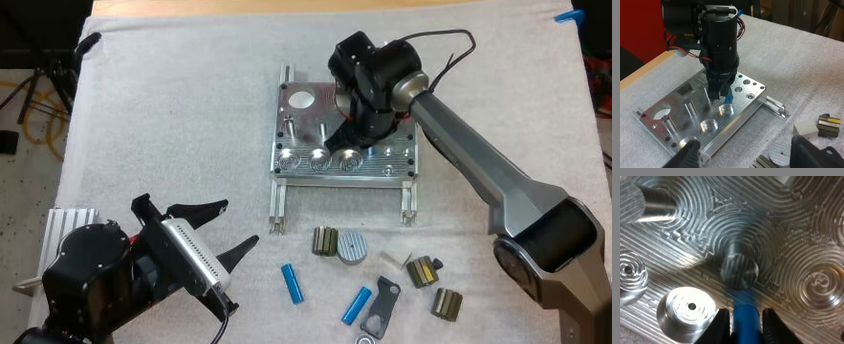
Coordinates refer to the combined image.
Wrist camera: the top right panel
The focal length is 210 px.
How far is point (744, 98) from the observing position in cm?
46.6

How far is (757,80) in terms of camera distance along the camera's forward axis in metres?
0.576

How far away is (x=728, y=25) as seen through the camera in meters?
0.310

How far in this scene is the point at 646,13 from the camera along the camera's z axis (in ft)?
3.086

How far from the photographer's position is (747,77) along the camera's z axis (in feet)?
1.670

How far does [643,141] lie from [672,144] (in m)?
0.120

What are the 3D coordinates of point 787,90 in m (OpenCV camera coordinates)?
(0.128, 0.006, 0.541)

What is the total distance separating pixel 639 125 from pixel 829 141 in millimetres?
431

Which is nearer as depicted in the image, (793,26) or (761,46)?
(761,46)

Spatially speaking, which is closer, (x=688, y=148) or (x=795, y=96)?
(x=688, y=148)

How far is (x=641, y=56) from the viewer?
1006 mm

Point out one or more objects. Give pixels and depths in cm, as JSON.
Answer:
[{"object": "round socket", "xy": [725, 111], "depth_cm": 44.9}]

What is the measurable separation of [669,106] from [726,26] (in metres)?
0.256

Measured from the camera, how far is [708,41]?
32.8 centimetres

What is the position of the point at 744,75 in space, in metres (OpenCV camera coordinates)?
(0.018, -0.030, 0.514)

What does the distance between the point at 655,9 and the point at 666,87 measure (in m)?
0.525

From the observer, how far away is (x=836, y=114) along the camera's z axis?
0.473 meters

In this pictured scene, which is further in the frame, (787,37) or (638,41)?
(638,41)
